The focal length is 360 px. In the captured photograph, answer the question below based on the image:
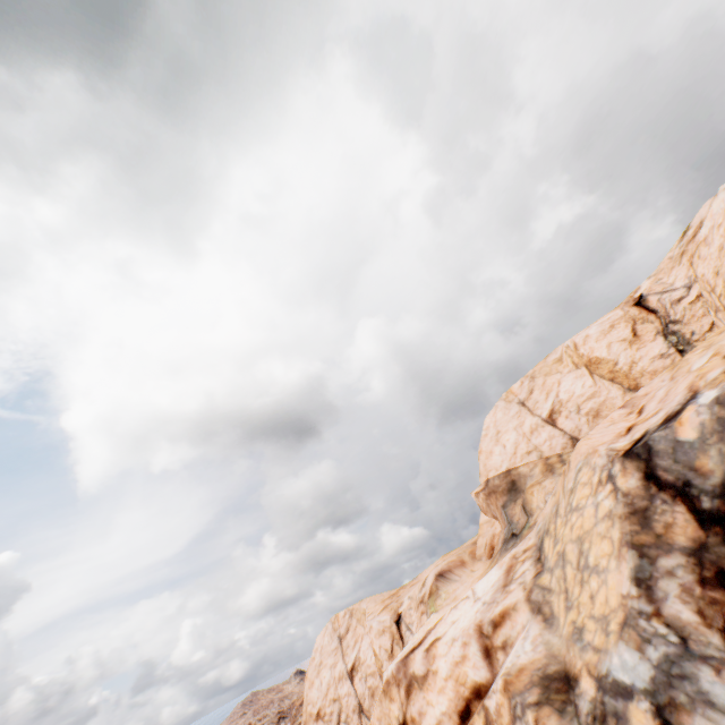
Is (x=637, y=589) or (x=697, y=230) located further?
(x=697, y=230)

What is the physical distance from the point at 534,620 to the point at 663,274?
26756mm

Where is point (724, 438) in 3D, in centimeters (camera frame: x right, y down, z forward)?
(1035, 219, 1037)

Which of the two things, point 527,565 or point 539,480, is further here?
point 539,480

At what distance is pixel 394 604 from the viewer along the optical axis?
40.8 metres

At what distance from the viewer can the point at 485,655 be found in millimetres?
14391

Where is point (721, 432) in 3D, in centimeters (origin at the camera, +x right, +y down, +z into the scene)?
(1034, 201, 1045)

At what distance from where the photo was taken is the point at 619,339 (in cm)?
2841

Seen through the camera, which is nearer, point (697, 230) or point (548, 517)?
point (548, 517)

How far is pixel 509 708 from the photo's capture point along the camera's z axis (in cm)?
1191

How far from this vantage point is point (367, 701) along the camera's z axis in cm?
4012

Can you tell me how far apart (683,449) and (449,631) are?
1198 cm

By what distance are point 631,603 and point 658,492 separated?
11.1 ft

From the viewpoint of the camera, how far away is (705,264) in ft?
58.9

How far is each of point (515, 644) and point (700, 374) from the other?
473 inches

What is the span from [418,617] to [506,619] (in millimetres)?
24969

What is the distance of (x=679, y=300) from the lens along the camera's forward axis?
24406mm

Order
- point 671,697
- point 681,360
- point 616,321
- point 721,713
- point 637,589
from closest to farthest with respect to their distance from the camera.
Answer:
point 721,713 → point 671,697 → point 637,589 → point 681,360 → point 616,321

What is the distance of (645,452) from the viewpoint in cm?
1177

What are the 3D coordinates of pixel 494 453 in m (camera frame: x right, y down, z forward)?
(14.48, 10.01, 39.78)

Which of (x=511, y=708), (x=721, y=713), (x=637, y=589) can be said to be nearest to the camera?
(x=721, y=713)

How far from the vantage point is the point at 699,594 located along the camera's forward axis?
9.27m

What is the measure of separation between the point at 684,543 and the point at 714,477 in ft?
6.77
